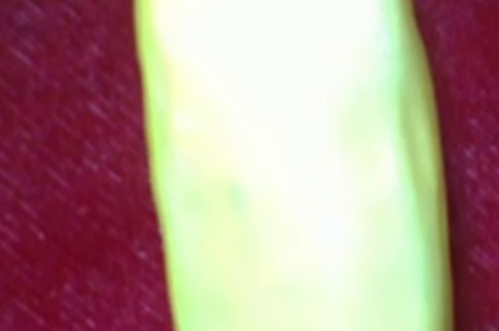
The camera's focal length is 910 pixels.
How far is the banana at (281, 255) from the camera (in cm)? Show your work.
Physical span ≈ 3.2 cm
Edges: (167, 267), (447, 240)
Apparent span = √((447 − 167)² + (267 − 240)²) = 281 px
Depth = focal length × physical span / apparent span = 910 × 3.2 / 281 = 10.4 cm
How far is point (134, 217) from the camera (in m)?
0.133
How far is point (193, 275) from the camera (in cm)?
10.2
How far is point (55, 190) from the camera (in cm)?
13.3
